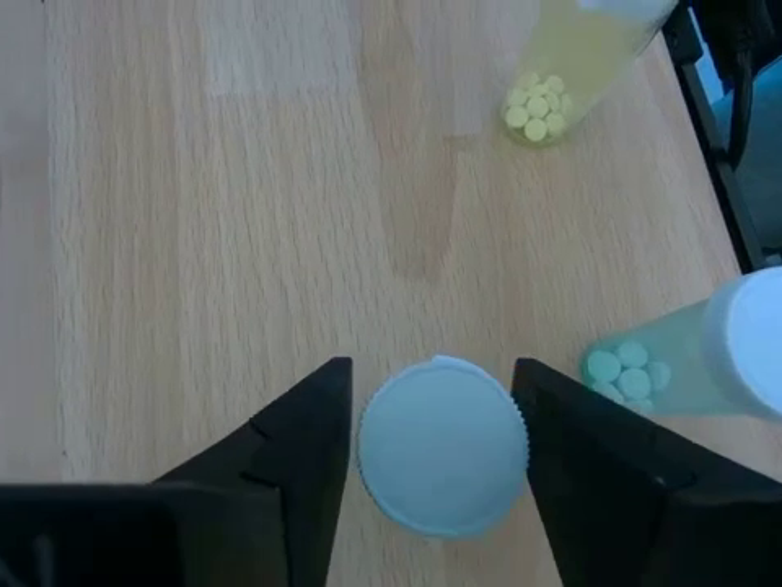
**Nudging the green bottle seen at (738, 353) sideways with fingers on its left side in the camera's view: away from the gripper or toward the gripper?**
Away from the gripper.

**Filling the blank in 'the upright medicine bottle seen at (442, 447) is to the ___ of the green bottle seen at (738, 353)', which word makes it false, left or right?**
Right.

